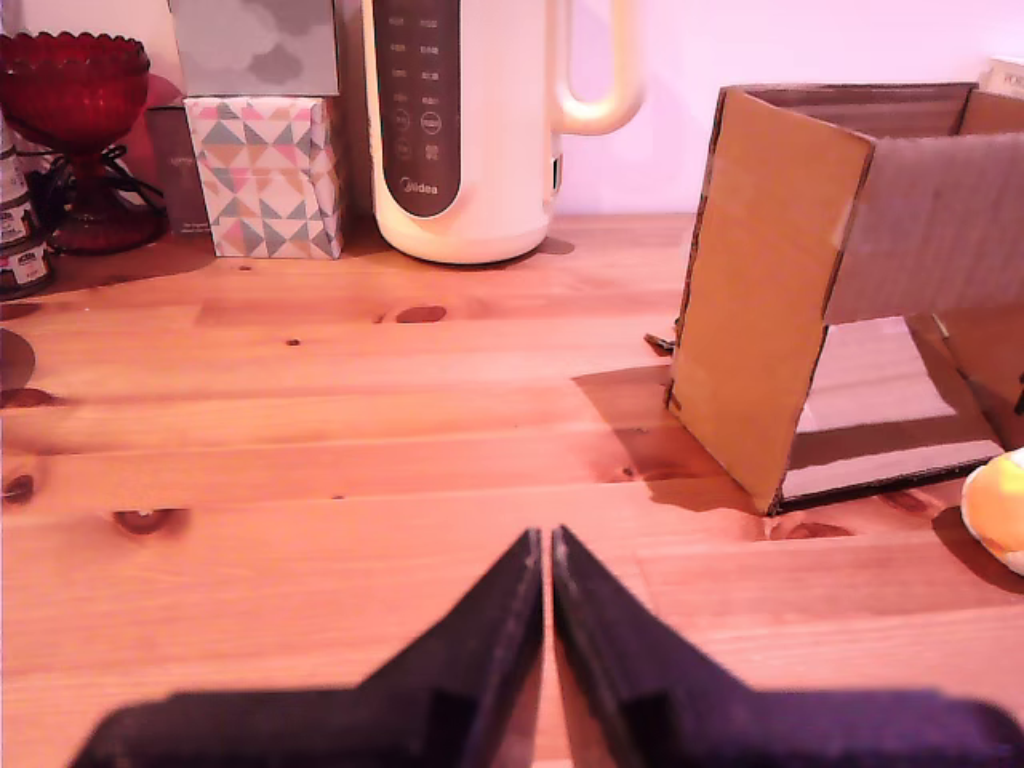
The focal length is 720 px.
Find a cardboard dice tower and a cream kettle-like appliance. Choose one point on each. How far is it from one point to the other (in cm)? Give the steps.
Cardboard dice tower: at (800, 304), depth ≈ 30.1 cm
Cream kettle-like appliance: at (463, 130), depth ≈ 53.1 cm
Gap in the image plane ≈ 22.1 cm
Depth gap = 53.1 - 30.1 = 23.0 cm
Distance = sqrt(gap in the image plane^2 + depth gap^2) = sqrt(22.1^2 + 23.0^2) = 31.9 cm
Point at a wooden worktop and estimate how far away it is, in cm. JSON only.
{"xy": [322, 432], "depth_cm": 39.2}
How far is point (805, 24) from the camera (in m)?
0.645
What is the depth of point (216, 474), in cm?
36.0
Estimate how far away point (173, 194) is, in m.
0.608
